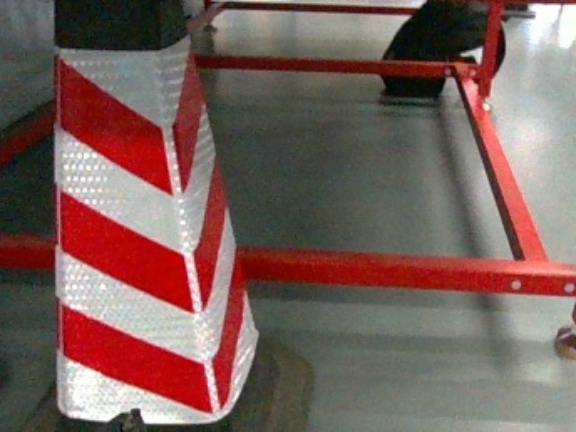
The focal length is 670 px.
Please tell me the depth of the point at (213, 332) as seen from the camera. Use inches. That's 29.6 in.
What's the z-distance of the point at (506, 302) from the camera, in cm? Roughly 119.1 cm.
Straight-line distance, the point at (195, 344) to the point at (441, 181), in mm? Roughly 1135 mm in a straight line.
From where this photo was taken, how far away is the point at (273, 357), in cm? Roughly 99.0 cm.
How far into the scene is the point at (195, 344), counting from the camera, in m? Close to 0.739 m.
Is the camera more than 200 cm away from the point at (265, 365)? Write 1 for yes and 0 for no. 0
